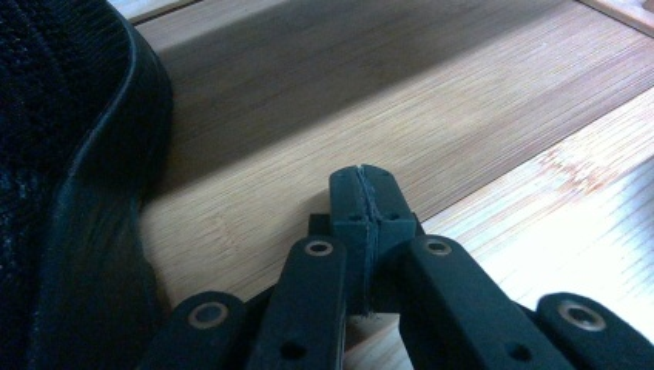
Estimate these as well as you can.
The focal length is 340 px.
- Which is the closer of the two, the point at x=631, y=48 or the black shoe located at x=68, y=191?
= black shoe located at x=68, y=191
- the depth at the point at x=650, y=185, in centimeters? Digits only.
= 11.4
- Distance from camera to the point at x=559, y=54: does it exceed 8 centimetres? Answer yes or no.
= Yes.
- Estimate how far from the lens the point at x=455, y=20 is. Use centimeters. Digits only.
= 16.8
